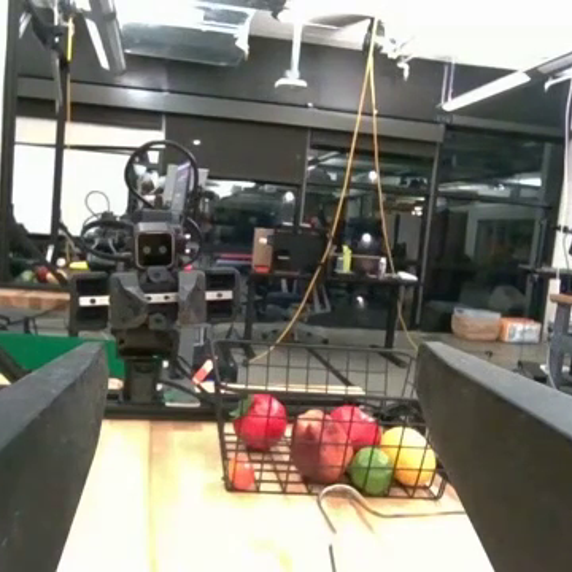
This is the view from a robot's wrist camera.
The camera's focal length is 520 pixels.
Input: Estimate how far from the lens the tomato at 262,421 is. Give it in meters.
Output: 0.641m, roughly.
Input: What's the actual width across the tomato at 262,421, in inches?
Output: Maybe 2.7in.
